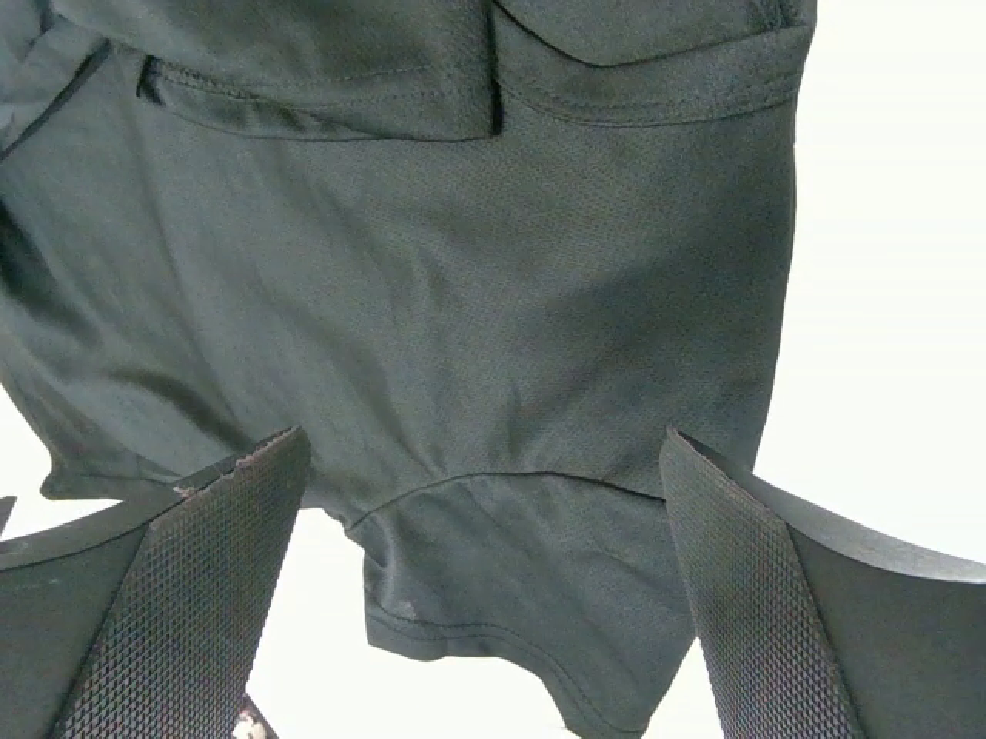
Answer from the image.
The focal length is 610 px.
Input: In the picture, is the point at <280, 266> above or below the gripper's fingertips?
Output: above
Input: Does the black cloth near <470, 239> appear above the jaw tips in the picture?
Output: yes
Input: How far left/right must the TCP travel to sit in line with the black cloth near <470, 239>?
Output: left by 0.6 centimetres
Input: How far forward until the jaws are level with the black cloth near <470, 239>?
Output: ~6.9 centimetres
